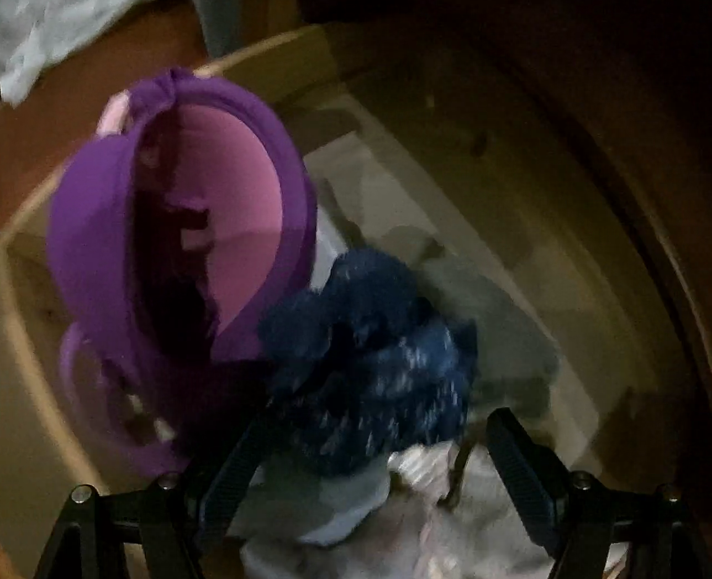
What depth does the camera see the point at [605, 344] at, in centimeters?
That's 21.1 cm.
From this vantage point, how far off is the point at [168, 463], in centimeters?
Approximately 8.6 cm.
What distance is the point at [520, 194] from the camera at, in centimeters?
Around 21.5 cm.
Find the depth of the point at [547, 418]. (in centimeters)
I'd say 19.1 cm.
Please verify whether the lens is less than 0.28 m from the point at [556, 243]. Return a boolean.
true
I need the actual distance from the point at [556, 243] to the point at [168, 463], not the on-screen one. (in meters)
Estimated: 0.258 m.
